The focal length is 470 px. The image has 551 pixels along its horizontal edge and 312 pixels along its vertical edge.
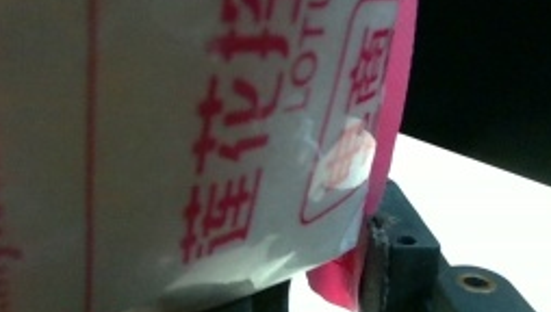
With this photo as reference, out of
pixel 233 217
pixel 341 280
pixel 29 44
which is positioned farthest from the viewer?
pixel 341 280

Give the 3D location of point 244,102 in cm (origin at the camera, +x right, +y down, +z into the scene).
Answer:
(-0.3, -0.6, 5.1)

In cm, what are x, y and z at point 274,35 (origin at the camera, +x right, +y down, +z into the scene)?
(0.0, -1.2, 4.9)

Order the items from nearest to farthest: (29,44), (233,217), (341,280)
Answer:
(29,44) < (233,217) < (341,280)

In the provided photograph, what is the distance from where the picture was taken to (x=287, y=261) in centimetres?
7.0

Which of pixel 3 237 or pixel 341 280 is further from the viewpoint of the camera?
pixel 341 280

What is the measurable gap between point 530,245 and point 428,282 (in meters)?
0.205

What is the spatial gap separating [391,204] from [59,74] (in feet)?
0.211

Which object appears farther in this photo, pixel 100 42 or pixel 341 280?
pixel 341 280

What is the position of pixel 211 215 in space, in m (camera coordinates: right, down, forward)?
(-0.008, 0.007, 0.056)

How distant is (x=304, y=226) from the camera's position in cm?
6.9

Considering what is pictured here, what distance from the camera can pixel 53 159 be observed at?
42 millimetres

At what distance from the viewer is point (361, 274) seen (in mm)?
85

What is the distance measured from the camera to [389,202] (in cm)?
8.9

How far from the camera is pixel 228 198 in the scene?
56 mm

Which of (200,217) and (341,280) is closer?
(200,217)

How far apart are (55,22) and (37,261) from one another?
23 millimetres

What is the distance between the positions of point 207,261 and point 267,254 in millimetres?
10

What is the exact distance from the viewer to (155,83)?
44mm

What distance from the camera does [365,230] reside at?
84mm

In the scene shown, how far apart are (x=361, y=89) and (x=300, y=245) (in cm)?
2.5

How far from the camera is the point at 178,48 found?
0.043 meters

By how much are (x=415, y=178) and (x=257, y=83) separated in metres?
0.266
